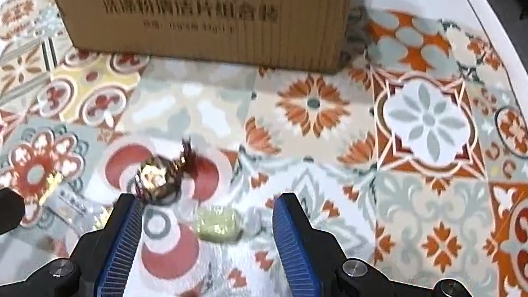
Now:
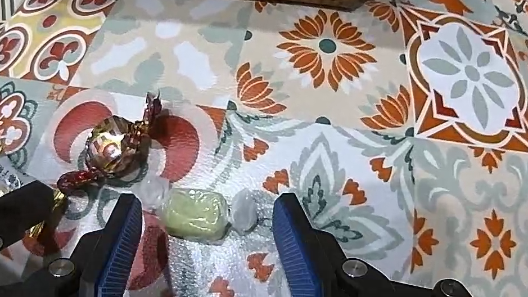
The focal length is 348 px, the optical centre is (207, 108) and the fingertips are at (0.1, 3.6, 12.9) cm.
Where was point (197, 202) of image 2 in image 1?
[219, 215]
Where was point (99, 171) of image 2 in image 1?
[147, 195]
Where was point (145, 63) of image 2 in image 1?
[176, 115]
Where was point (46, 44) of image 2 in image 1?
[91, 95]
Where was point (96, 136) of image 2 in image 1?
[145, 169]
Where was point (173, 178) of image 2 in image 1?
[201, 200]
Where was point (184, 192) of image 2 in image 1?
[209, 207]
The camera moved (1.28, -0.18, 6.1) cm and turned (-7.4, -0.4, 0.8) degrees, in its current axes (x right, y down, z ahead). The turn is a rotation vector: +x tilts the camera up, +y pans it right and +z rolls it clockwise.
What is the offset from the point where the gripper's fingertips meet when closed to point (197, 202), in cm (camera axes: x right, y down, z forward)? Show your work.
In image 1: (219, 215)
Lens distortion: small
Corrected for the turn = (219, 215) rotated by (7.4, 0.4, -0.8) degrees = (222, 167)
Shift in y = 167 - 202 = -35 px
Pixels from centre = 167 - 108 = 59 px
Depth = (focal length * move down - pixels from centre * move ahead) / shift = (348 * (-0.18) - 59 * 6.1) / (-35) = (-62.64 - 359.9) / (-35) = -422.54 / (-35) = 12.1 cm
Right of the camera = (x - centre x) * depth / focal length = (197 - 207) * 12.1 / 348 = -0.3 cm
Down from the camera = (y - centre y) * depth / focal length = (202 - 108) * 12.1 / 348 = 3.3 cm
Offset = (right, down, depth) - fingertips = (-0.3, 3.3, 12.1) - (0.1, 3.6, 12.9) = (-0.4, -0.3, -0.8) cm
Between the fingers? yes
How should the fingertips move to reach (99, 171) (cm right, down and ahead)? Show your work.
In image 1: (147, 195)
Lens distortion: small
Corrected for the turn = (147, 195) rotated by (7.4, 0.4, -0.8) degrees = (152, 149)
Shift in x = 152 - 99 = 53 px
Pixels from centre = 152 - 207 = -55 px
Depth = (focal length * move right - pixels from centre * move ahead) / shift = (348 * 1.28 - (-55) * 6.1) / 53 = (445.44 - (-335.5)) / 53 = 780.94 / 53 = 14.7 cm
Right of the camera ~ -4.7 cm
Down from the camera ~ 2.8 cm
Offset = (right, down, depth) - fingertips = (-4.7, 2.8, 14.7) - (0.1, 3.6, 12.9) = (-4.8, -0.8, 1.8) cm
Between the fingers? no
